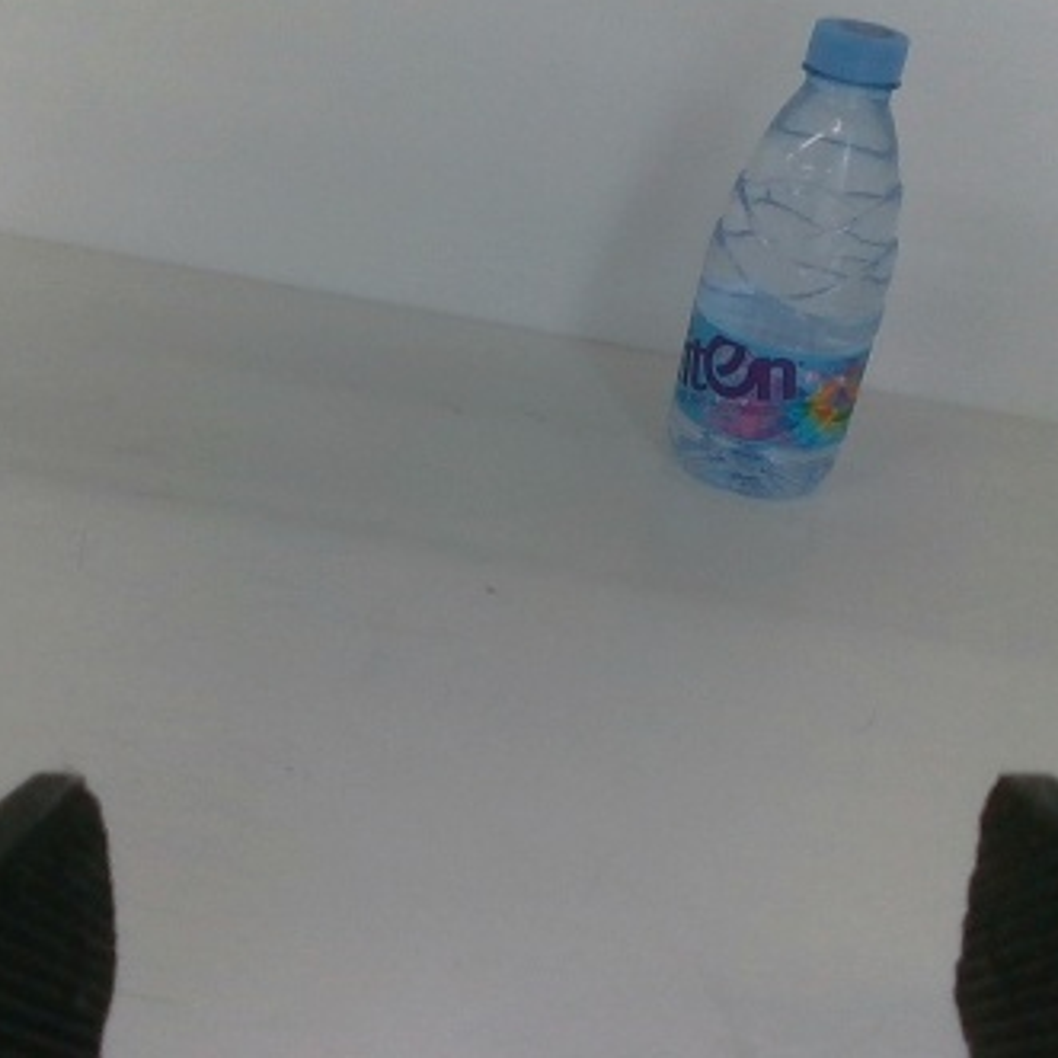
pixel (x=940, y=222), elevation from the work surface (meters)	0.081
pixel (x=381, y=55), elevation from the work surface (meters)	0.109
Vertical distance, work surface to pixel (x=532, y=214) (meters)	0.052
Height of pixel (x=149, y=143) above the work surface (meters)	0.053
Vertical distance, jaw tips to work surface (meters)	0.167
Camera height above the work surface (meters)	0.251
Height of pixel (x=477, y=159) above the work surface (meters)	0.072
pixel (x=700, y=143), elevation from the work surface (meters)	0.096
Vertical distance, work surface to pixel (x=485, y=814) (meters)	0.000
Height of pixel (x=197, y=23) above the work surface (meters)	0.108
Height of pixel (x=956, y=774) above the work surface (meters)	0.000
